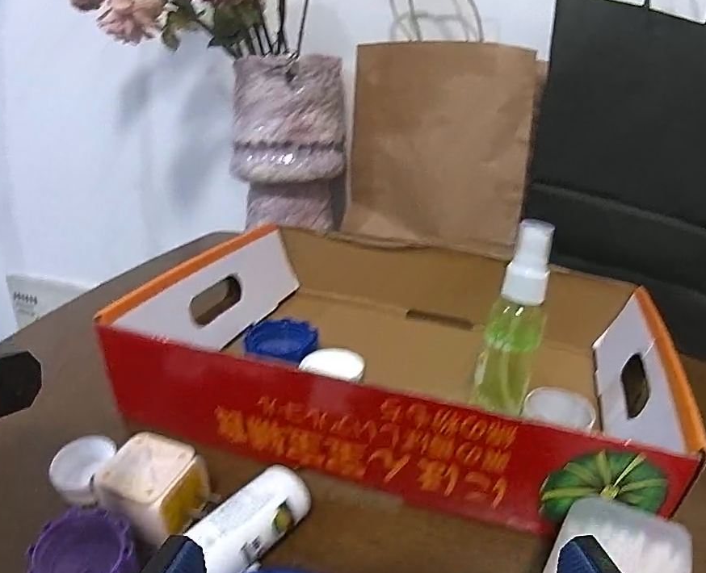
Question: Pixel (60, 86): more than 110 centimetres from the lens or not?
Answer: No.

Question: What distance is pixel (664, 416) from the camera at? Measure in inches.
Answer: 8.4 inches.

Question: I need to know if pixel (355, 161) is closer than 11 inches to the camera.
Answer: No.

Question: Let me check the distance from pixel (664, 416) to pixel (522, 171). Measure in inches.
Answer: 12.7 inches.

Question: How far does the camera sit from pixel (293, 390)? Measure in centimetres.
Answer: 22.2 centimetres.

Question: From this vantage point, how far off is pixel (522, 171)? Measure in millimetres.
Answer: 480 millimetres.

